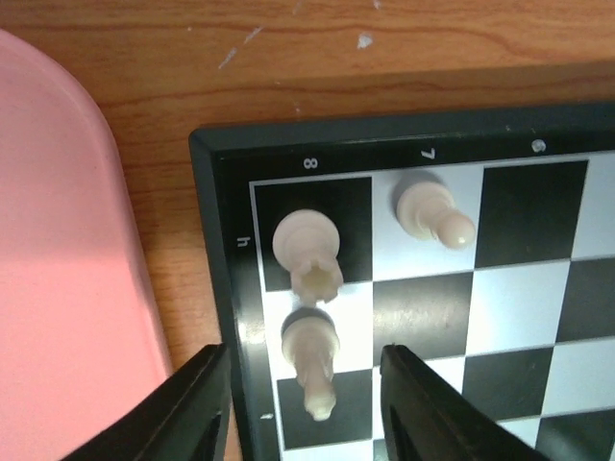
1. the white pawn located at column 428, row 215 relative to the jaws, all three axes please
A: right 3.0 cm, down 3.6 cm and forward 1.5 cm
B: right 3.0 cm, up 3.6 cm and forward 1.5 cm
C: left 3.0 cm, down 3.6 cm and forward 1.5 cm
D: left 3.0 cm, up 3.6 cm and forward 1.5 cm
B
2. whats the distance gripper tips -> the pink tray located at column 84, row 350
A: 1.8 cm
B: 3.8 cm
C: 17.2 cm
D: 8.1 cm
D
